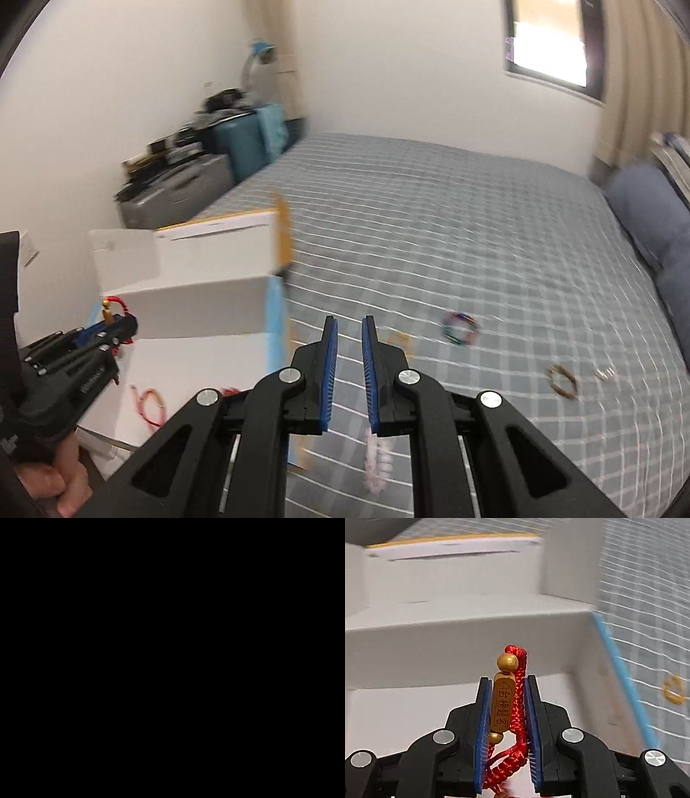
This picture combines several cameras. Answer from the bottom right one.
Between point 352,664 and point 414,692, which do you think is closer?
point 352,664

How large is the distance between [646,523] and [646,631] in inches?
23.00

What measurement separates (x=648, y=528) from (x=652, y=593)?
0.41 metres

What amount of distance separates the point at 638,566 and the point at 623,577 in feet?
0.30

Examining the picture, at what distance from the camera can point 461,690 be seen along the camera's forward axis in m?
0.35

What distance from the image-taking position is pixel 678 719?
0.34 m

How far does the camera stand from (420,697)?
13.43 inches

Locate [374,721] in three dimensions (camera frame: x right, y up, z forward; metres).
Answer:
(-0.185, -0.088, 0.312)

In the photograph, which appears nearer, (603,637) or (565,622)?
(603,637)

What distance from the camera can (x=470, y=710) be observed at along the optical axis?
0.308 ft

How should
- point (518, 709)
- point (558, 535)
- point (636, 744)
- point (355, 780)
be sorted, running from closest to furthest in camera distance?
point (355, 780) < point (518, 709) < point (636, 744) < point (558, 535)

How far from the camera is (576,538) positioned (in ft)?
1.08

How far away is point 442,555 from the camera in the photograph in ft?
1.47

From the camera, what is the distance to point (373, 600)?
0.44 meters

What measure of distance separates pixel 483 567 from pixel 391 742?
0.34 m

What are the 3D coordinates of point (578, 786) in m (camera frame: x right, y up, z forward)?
(0.017, -0.036, 0.068)

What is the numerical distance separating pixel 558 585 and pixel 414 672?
260mm

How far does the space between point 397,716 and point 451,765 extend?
28.8 cm

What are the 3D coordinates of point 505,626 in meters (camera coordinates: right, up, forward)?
(-0.013, 0.034, 0.286)

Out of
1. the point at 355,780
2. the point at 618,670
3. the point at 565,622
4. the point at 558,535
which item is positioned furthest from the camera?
the point at 558,535

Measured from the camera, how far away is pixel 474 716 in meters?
0.09

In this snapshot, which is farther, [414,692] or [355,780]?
[414,692]

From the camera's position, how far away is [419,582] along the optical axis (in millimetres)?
453
